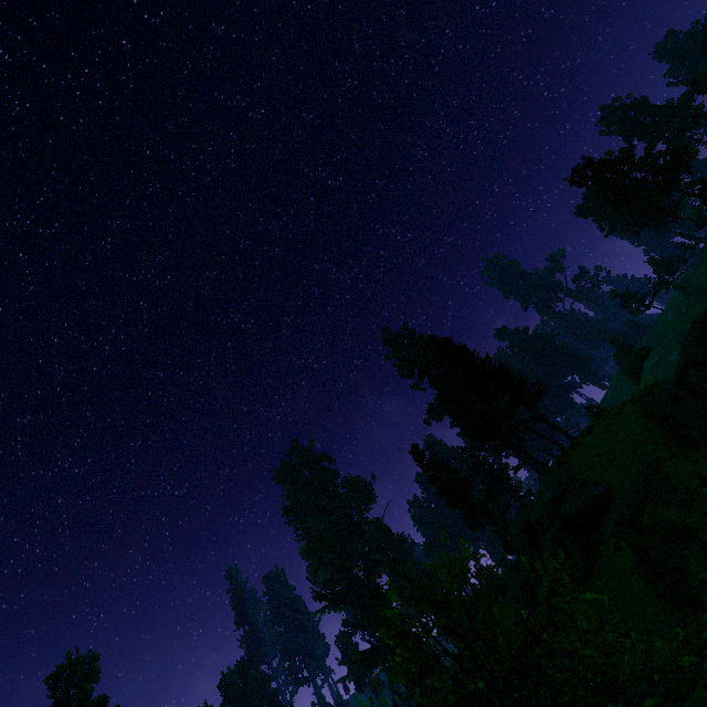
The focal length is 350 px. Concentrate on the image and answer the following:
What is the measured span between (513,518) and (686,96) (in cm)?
8734

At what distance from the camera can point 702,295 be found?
5388 centimetres

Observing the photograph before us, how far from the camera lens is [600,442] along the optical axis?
23469 mm

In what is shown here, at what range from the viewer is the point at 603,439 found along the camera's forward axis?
2336cm

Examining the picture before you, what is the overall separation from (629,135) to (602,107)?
904cm

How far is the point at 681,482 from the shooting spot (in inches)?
711

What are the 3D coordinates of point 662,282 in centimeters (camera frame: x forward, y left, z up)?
(7212, -6300, 1454)

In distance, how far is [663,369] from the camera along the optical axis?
51.9 meters

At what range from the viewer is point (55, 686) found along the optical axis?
6544cm

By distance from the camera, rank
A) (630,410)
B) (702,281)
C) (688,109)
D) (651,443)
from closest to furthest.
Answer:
(651,443)
(630,410)
(702,281)
(688,109)

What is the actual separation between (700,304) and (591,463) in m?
49.8

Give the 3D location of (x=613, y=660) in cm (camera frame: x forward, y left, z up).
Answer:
(1947, -1433, -1688)

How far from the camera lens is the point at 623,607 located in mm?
19281

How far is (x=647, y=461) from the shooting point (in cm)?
1992

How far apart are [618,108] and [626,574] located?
94.4 m

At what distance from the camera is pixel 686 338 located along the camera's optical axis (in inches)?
792

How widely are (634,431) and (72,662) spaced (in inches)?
4045

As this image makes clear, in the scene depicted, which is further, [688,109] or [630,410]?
[688,109]

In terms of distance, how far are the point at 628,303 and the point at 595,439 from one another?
217 feet

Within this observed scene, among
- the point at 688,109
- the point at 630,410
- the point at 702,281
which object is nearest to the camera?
the point at 630,410

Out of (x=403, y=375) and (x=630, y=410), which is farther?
(x=403, y=375)

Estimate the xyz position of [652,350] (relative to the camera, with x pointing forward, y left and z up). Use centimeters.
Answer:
(5978, -5053, 47)
